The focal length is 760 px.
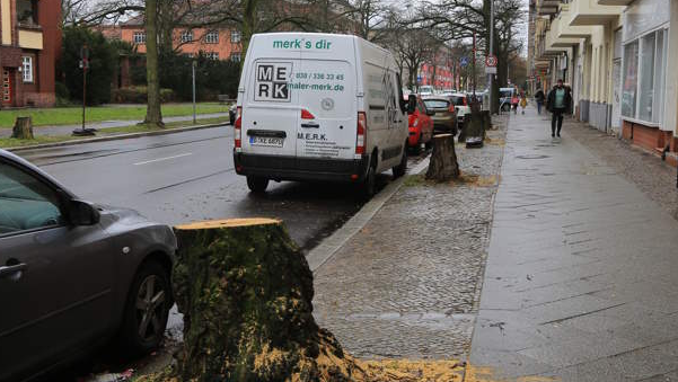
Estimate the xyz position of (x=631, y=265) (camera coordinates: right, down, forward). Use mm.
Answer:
(2581, 655, 6851)

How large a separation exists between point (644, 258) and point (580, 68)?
121 feet

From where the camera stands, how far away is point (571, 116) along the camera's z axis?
44.6m

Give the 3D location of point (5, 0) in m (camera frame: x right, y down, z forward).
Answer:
(-18.69, -10.66, 41.13)

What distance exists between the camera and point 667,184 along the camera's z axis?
12.5 meters

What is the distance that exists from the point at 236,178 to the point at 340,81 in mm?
3906

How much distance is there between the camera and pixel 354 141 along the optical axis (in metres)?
11.0

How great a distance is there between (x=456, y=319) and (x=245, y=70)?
22.8 ft

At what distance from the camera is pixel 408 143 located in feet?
64.7

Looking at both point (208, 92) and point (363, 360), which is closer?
point (363, 360)

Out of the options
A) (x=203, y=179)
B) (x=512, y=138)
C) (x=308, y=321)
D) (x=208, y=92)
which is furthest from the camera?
(x=208, y=92)

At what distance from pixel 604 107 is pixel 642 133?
9.74 m

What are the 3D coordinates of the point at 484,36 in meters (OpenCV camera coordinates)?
(8.66, -9.22, 45.17)

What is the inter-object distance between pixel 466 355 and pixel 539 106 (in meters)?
54.0

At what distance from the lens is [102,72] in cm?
4887

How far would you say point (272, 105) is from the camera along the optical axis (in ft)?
36.5

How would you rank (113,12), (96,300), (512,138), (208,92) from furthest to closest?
(208,92) → (113,12) → (512,138) → (96,300)

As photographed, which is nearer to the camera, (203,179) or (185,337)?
(185,337)

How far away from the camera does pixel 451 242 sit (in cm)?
812

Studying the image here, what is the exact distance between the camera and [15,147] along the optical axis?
63.8 feet

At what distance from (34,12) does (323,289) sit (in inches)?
1724

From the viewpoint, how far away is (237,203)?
11.2 m

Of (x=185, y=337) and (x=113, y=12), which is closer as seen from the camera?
(x=185, y=337)
